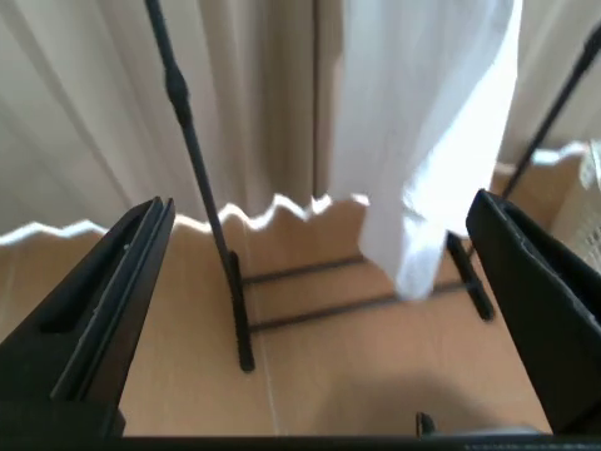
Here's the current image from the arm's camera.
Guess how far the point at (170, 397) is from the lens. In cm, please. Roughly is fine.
About 114 centimeters
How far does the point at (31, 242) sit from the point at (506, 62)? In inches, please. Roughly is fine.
About 62 inches
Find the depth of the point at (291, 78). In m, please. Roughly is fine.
About 1.07 meters
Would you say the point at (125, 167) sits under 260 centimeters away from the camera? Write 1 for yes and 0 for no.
1
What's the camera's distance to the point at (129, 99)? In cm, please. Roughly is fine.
About 103 centimeters
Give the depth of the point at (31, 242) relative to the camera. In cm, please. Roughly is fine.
About 147 centimeters
